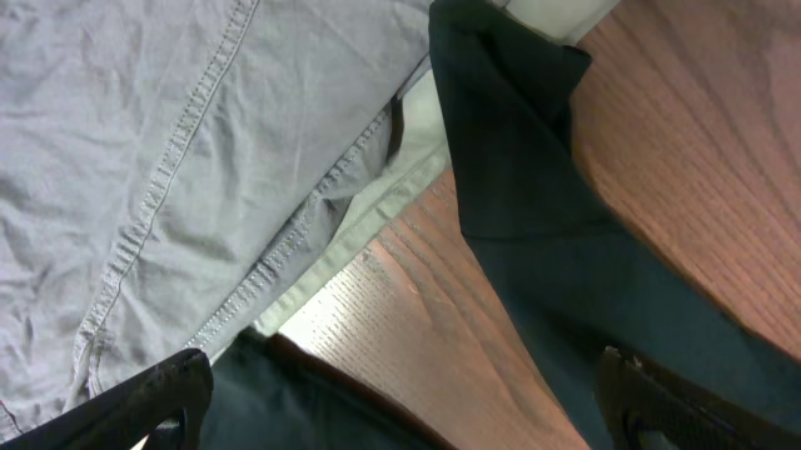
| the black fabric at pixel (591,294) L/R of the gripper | Right |
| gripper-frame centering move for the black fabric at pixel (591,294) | Right by 11.4 centimetres, down by 7.4 centimetres |
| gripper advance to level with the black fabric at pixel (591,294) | 13.2 centimetres |
